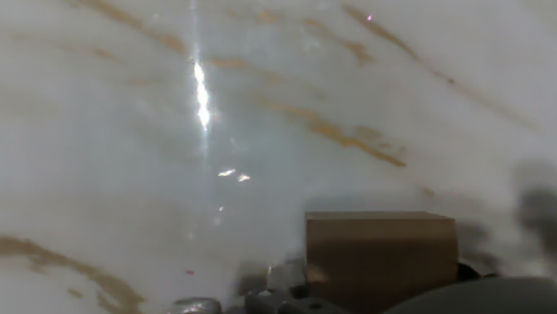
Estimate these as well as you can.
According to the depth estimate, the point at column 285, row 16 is 30.7cm from the camera.
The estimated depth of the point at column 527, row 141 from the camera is 31.0cm.
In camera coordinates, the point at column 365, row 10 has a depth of 30.8cm.
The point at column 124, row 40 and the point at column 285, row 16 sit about 8.8cm from each other.
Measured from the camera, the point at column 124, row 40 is 30.4cm away.
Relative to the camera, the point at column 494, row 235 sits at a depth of 30.9cm.
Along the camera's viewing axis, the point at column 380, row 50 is 30.8cm out.
